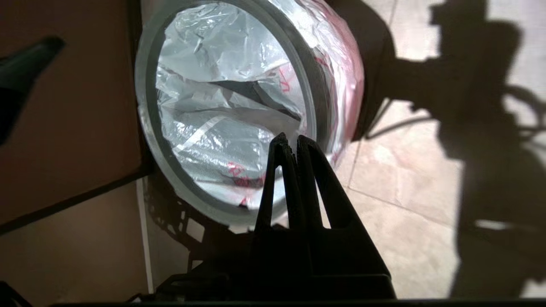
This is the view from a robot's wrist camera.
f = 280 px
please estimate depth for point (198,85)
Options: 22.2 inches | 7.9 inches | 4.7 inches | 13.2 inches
13.2 inches

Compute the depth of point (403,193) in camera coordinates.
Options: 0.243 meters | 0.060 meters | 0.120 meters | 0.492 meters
0.492 meters

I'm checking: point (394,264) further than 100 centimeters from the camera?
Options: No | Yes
No

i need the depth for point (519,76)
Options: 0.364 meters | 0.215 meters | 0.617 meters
0.364 meters

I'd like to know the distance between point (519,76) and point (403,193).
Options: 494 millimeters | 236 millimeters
236 millimeters

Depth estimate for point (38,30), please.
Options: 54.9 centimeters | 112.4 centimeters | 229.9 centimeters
54.9 centimeters

